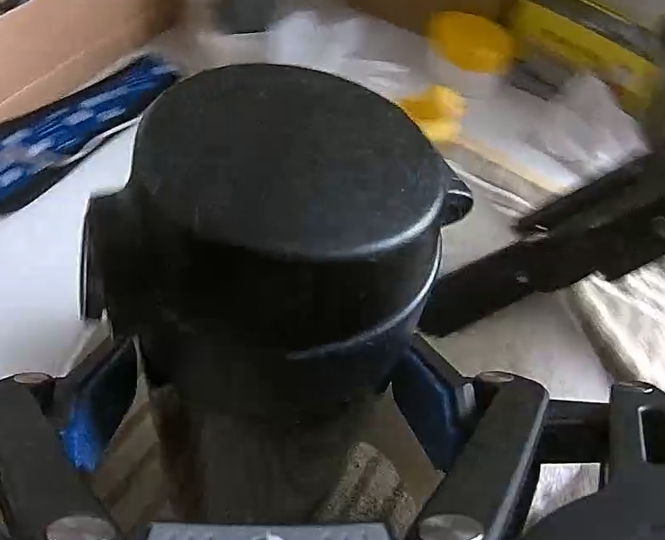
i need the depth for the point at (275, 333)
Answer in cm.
~9.5 cm
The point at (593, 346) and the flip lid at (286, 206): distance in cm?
~32.2 cm
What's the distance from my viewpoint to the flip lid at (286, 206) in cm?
~9.4 cm
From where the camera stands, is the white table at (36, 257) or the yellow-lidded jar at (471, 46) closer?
The white table
